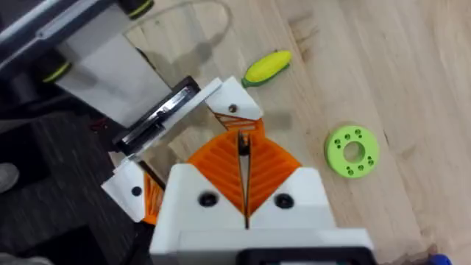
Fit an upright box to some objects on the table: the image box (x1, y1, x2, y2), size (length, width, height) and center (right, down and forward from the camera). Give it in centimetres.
1. green ring: [325, 126, 379, 179]; [9.0, 8.6, 2.0]; [19.5, 3.2, 45.7] cm

